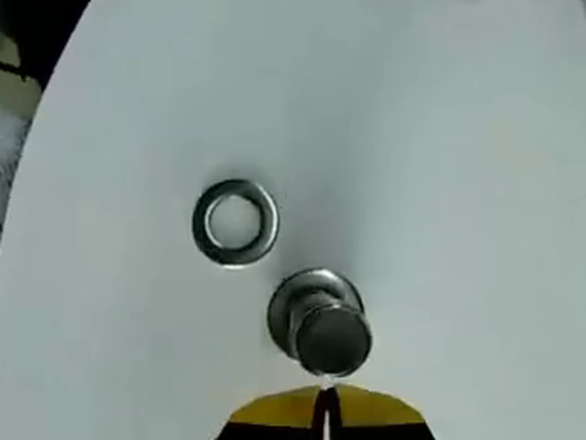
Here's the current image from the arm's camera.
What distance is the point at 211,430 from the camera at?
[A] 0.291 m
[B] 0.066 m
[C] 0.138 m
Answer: [C]
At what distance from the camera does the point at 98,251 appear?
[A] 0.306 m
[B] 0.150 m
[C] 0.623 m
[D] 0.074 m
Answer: [B]
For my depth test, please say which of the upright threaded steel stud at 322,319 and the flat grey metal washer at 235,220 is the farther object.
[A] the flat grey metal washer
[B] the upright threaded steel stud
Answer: [A]
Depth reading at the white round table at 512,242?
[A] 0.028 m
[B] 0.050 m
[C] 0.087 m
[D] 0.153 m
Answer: [D]
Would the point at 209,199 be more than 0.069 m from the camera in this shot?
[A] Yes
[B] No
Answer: [A]
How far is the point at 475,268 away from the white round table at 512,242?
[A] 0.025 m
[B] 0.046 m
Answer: [A]
